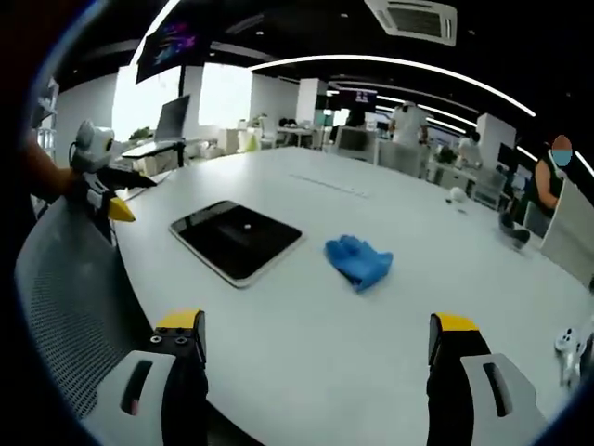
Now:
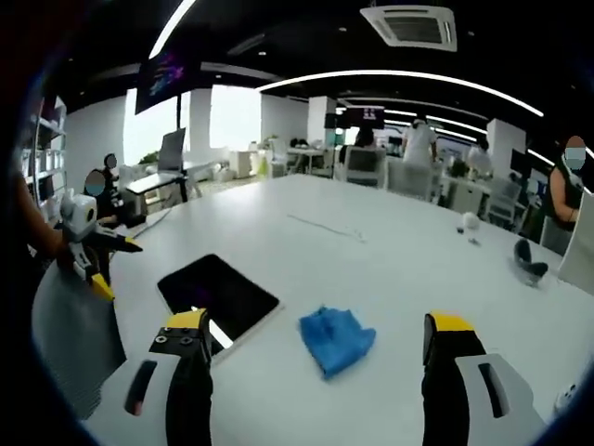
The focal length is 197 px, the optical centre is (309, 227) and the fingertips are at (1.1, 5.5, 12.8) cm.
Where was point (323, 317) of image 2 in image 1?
[345, 244]
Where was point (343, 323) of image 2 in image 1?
[364, 248]
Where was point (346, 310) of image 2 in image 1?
[363, 241]
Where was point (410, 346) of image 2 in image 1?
[420, 276]
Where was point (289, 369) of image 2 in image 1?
[321, 285]
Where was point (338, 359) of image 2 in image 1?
[367, 270]
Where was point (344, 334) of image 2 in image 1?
[368, 254]
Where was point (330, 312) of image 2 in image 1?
[351, 240]
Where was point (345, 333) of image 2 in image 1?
[368, 254]
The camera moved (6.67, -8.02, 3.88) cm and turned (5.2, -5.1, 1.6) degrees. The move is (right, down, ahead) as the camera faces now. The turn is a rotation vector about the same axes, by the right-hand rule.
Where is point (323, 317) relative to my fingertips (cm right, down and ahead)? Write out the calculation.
Match in image 1: (345, 244)
Lens distortion: too large to triangulate
Depth by eye ≈ 26.7 cm
Right of the camera ≈ 2.1 cm
Down from the camera ≈ 13.1 cm
Offset = (right, down, depth) - fingertips = (2.1, 13.1, 26.7) - (1.1, 5.5, 12.8) = (1.0, 7.6, 13.9) cm
Between the fingers? no
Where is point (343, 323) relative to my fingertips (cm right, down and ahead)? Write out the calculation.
Match in image 1: (364, 248)
Lens distortion: too large to triangulate
Depth by eye ≈ 25.5 cm
Right of the camera ≈ 5.0 cm
Down from the camera ≈ 13.8 cm
Offset = (right, down, depth) - fingertips = (5.0, 13.8, 25.5) - (1.1, 5.5, 12.8) = (3.9, 8.3, 12.7) cm
Between the fingers? no
